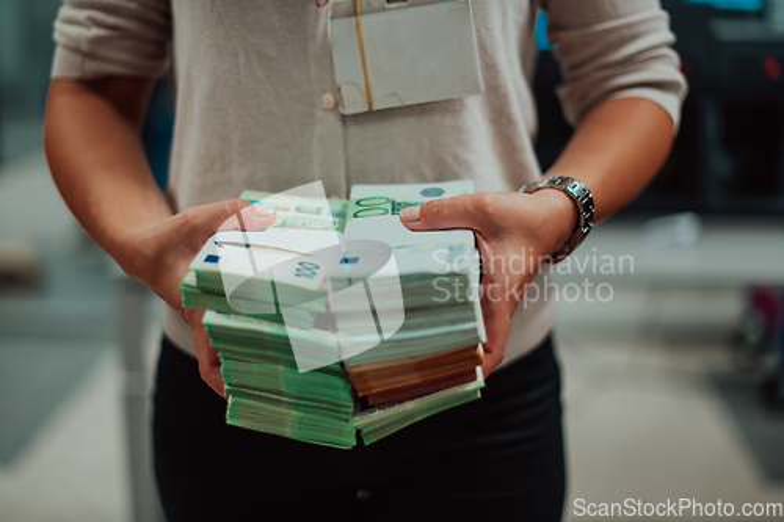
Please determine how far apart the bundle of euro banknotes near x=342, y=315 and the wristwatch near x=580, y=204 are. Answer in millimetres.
222

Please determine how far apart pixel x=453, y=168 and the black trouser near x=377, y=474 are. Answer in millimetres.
264

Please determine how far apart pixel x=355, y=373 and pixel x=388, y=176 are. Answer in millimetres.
173

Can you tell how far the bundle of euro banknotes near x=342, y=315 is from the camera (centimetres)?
69.1

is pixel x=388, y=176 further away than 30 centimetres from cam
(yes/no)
yes

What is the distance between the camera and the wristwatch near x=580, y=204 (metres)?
0.773

